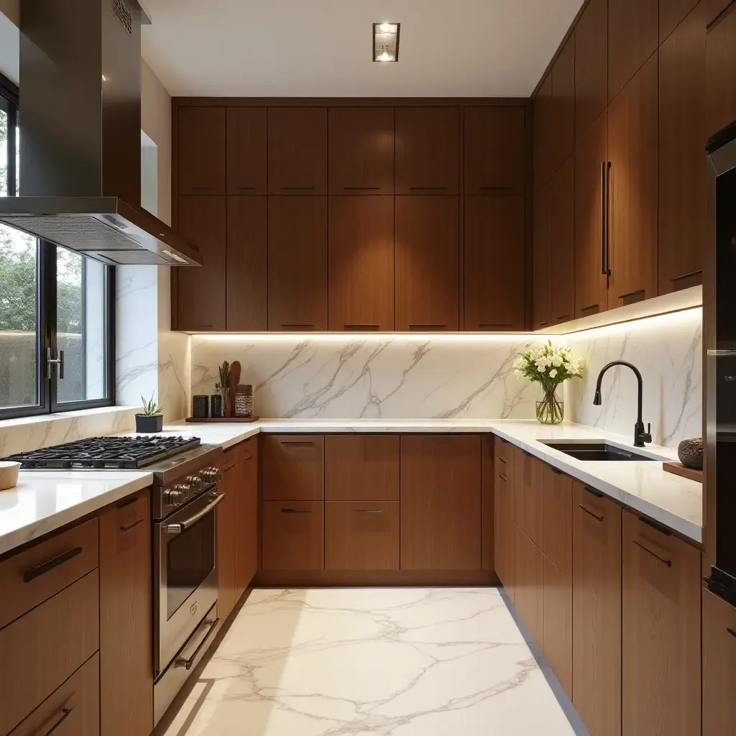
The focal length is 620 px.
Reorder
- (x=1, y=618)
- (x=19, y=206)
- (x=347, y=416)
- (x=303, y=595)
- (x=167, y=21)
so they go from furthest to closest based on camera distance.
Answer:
1. (x=347, y=416)
2. (x=303, y=595)
3. (x=167, y=21)
4. (x=19, y=206)
5. (x=1, y=618)

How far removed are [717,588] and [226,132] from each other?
361cm

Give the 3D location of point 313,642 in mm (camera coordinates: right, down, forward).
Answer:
(-254, 1269, 2881)

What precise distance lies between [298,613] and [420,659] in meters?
0.79

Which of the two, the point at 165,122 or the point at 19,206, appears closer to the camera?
the point at 19,206

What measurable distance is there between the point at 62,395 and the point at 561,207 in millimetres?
2646

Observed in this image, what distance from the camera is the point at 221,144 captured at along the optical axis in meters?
3.86

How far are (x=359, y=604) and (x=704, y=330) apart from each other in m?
2.60

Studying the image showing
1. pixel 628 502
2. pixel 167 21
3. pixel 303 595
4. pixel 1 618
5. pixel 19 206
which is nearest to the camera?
pixel 1 618

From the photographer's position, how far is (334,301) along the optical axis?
3.85m

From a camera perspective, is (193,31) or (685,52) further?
(193,31)

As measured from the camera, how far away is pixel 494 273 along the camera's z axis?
12.6ft

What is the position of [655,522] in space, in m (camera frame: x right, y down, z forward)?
(0.70, 0.37, 1.52)

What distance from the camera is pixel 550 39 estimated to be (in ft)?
10.2

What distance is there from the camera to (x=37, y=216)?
2082 mm

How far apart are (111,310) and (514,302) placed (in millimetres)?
2374

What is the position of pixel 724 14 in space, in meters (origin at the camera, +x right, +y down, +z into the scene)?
(0.71, -0.70, 1.24)

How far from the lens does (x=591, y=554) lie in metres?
1.96

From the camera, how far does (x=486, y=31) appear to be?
3041mm

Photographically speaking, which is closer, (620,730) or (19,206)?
(620,730)

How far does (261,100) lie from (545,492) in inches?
113

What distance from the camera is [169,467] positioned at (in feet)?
6.94

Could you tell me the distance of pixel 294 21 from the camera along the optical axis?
2.95 metres
